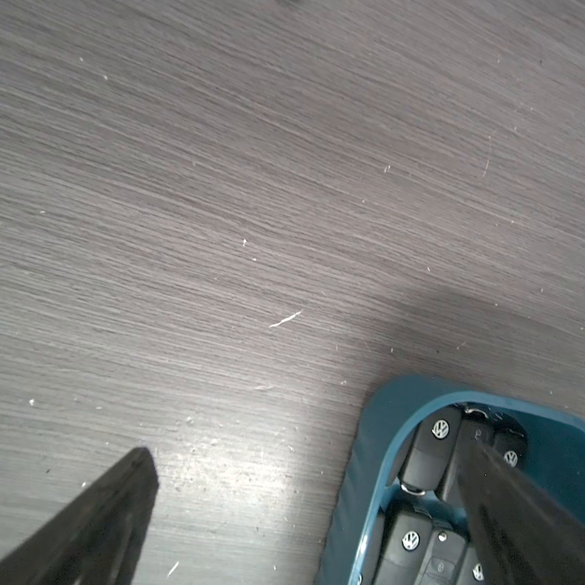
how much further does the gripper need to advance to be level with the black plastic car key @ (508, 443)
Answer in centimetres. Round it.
10

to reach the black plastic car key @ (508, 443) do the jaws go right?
Yes

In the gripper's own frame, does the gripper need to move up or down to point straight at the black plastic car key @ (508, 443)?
down

